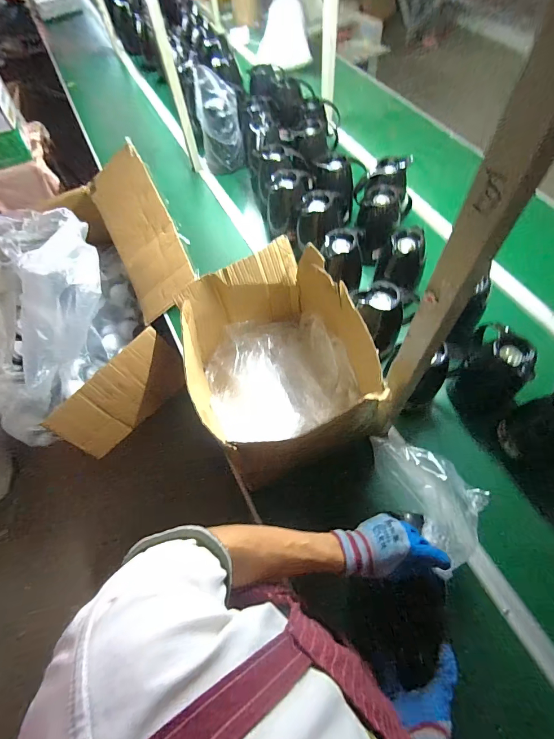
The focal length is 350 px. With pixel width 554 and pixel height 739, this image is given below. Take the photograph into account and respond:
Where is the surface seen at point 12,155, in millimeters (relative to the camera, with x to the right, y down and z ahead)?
(-1137, -921, 1517)

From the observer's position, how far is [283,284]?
2.626ft

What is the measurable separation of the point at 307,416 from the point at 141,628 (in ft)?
2.014

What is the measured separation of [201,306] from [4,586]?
60.77 inches

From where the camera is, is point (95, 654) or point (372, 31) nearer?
point (95, 654)

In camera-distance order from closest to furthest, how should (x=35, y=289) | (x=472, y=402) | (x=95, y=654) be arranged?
(x=95, y=654) → (x=472, y=402) → (x=35, y=289)

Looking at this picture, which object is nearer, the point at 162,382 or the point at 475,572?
the point at 475,572

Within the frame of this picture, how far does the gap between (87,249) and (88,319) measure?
0.204 m

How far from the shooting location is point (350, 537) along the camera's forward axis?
525mm

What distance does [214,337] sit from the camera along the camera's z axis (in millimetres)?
859

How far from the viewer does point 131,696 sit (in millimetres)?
155

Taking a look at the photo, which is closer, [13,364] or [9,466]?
[13,364]

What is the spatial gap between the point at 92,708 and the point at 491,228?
404 millimetres

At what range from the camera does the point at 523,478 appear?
0.728 metres

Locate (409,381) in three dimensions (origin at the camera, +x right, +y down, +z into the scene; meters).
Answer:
(0.205, 0.018, 0.547)

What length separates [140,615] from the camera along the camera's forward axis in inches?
7.72

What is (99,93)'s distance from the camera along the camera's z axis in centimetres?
155.1

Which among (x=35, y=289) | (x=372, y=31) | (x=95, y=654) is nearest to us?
(x=95, y=654)

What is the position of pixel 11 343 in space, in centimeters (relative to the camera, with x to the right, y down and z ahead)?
(-85.6, -8.3, 113.4)

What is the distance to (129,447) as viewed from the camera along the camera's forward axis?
1.165 metres

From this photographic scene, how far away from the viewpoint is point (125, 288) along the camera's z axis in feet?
4.006

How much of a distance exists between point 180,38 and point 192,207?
0.823m

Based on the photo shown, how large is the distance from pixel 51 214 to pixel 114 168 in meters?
0.258
